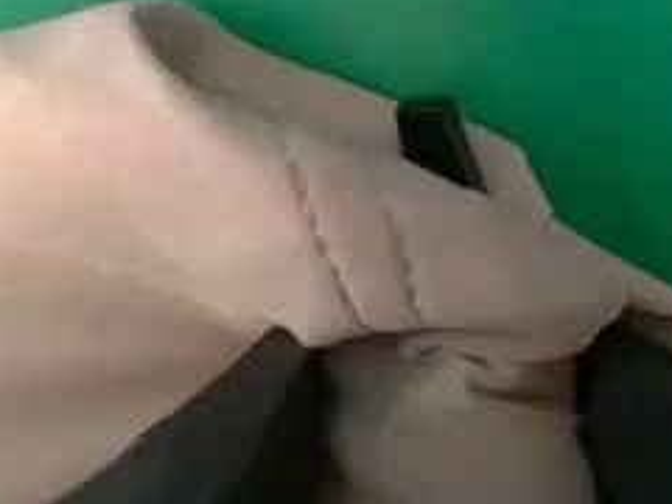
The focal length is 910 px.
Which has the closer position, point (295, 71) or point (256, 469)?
point (256, 469)

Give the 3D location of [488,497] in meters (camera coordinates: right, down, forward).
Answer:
(0.016, 0.025, 0.093)

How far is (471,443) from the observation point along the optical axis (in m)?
0.093

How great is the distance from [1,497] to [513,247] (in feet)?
0.208

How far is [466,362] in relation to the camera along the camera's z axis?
9.3 cm

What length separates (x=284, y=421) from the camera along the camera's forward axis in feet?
0.272

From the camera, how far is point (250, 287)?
97 mm

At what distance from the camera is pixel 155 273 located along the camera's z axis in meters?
0.101

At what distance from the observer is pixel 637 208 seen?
0.097 meters

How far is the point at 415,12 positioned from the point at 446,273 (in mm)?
28

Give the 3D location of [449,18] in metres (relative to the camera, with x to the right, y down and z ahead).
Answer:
(0.012, -0.025, 0.095)

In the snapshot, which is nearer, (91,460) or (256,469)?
(256,469)

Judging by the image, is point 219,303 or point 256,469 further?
point 219,303

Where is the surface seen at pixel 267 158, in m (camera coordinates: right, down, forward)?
(-0.007, -0.010, 0.094)

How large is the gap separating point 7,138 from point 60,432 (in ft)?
0.109

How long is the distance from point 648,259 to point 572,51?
24 mm

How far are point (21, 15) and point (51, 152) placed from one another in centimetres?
1.9

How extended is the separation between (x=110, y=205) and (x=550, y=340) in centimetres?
4.9

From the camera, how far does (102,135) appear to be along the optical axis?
3.83 inches

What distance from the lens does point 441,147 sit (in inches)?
3.81

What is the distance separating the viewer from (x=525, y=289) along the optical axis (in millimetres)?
90
